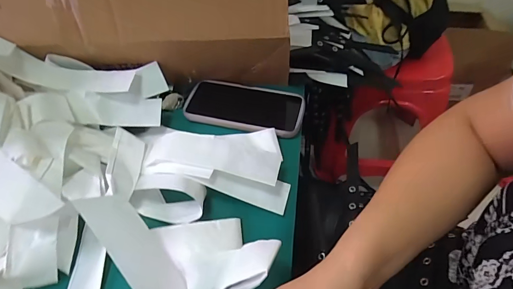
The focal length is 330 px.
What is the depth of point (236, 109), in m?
0.477
